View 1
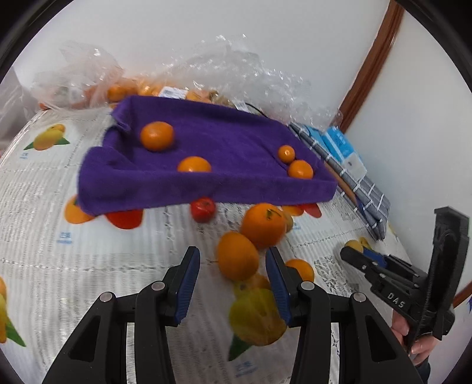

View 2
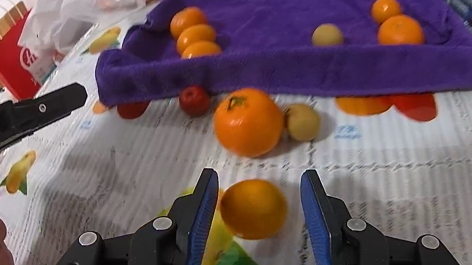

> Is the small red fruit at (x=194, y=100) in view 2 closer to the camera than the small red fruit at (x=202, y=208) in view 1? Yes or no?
no
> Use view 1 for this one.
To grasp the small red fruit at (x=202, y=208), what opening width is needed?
2.3 centimetres
